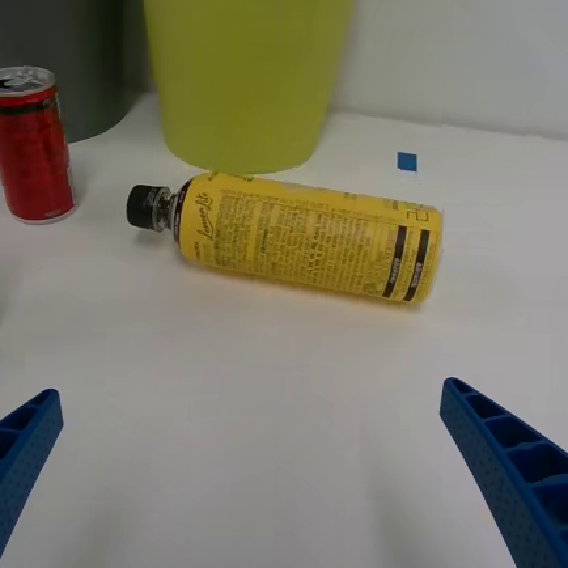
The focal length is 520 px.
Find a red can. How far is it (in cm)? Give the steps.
Pixel: (24, 124)
Edge pixels: (11, 68), (49, 221)
Apparent span = √((49 - 11)² + (221 - 68)²) = 158 px
Actual span ≈ 11.2 cm
Depth = focal length × actual span / apparent span = 520 × 11.2 / 158 = 36.9 cm
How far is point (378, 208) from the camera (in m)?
0.318
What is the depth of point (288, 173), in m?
0.479
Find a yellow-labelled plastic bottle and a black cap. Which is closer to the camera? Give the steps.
Yellow-labelled plastic bottle: at (333, 241), depth ≈ 31.2 cm
Black cap: at (142, 203), depth ≈ 35.2 cm
Depths: 31.2 < 35.2
Closer: yellow-labelled plastic bottle
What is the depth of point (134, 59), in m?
0.588
